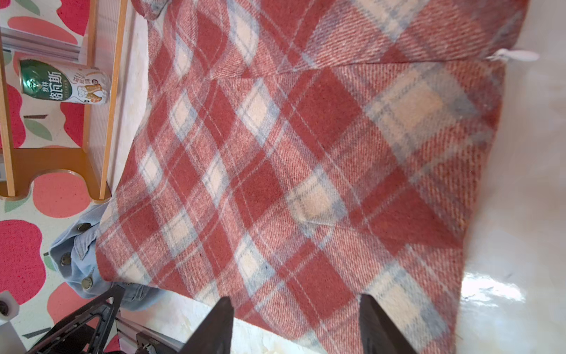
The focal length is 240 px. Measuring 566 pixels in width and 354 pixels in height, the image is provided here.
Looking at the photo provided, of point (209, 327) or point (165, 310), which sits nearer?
point (209, 327)

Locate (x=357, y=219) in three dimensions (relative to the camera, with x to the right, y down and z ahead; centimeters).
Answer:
(5.0, 2.6, 15.4)

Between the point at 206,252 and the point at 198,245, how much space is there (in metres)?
0.015

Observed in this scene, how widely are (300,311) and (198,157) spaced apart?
0.606ft

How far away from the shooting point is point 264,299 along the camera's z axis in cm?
21.1

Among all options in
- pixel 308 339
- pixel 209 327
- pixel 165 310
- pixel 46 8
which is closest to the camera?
pixel 209 327

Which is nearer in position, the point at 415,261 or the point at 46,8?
the point at 415,261

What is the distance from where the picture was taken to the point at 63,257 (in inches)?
15.20

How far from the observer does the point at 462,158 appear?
11.4 cm

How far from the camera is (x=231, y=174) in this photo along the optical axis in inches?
9.34

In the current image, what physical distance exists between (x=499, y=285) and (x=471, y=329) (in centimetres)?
3.0

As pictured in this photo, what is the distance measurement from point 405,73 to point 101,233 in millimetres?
406

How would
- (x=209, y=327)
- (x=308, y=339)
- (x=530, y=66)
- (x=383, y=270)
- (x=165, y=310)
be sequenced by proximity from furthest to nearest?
(x=165, y=310) → (x=308, y=339) → (x=383, y=270) → (x=530, y=66) → (x=209, y=327)

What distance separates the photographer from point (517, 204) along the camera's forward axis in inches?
4.44

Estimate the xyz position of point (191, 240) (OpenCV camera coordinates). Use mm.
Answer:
(-108, 71, 284)

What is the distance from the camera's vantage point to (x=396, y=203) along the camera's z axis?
13.5 cm

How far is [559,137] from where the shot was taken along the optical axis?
0.334ft

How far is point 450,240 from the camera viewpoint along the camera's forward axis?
11.8 cm

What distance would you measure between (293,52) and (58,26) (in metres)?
0.836

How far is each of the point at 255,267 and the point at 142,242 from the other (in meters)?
0.187

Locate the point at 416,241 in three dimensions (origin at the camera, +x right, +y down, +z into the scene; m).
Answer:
(0.075, 0.034, 0.129)

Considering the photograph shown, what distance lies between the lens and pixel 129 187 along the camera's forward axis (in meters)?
0.339
